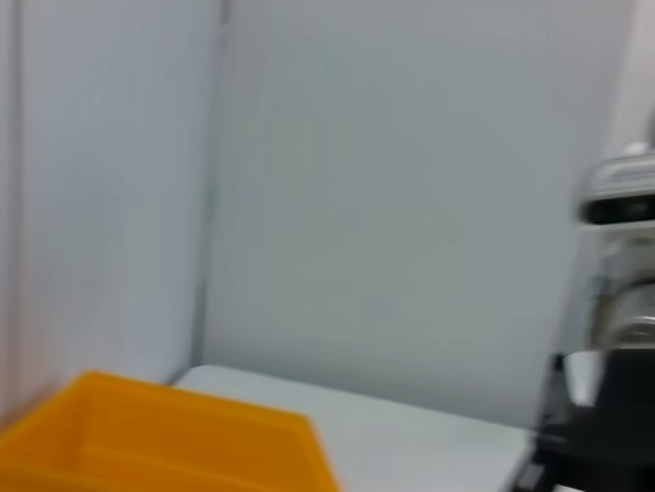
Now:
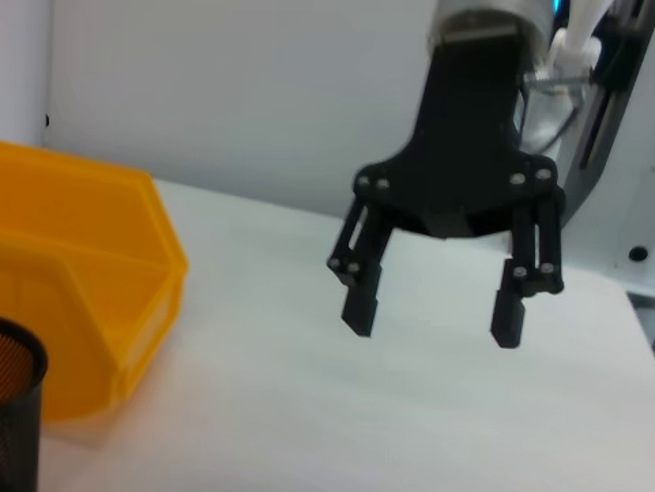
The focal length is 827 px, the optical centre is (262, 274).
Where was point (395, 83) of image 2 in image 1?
[522, 289]
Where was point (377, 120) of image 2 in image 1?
[507, 322]
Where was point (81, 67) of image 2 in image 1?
[228, 280]
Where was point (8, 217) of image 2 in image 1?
[183, 454]
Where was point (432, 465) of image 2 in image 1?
out of view
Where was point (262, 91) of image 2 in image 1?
[394, 298]
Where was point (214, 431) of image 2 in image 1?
out of view
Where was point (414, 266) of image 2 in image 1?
hidden
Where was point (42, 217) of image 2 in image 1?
[213, 454]
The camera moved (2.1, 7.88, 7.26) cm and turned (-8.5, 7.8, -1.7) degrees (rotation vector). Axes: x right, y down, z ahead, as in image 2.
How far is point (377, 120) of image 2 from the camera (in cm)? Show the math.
Same point in image 1: (507, 322)
Lens distortion: small
With the camera's turn undone = (507, 322) rotated by (8.5, -7.8, 1.7) degrees = (389, 205)
Parallax in y = 205 - 120 = 85 px
Pixels from centre = 205 - 274 = -69 px
Depth = (focal length × move down - pixels from centre × move ahead) / parallax = (827 × 7.88 - (-69) × 7.26) / 85 = (6516.76 - (-500.94)) / 85 = 7017.7 / 85 = 82.6 cm
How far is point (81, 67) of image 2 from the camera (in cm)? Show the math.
Same point in image 1: (228, 280)
Lens distortion: small
With the camera's turn undone = (228, 280) rotated by (8.5, -7.8, 1.7) degrees = (114, 153)
Parallax in y = 153 - 67 = 86 px
Pixels from centre = 153 - 274 = -121 px
Depth = (focal length × move down - pixels from centre × move ahead) / parallax = (827 × 7.88 - (-121) × 7.26) / 86 = (6516.76 - (-878.46)) / 86 = 7395.22 / 86 = 86.0 cm
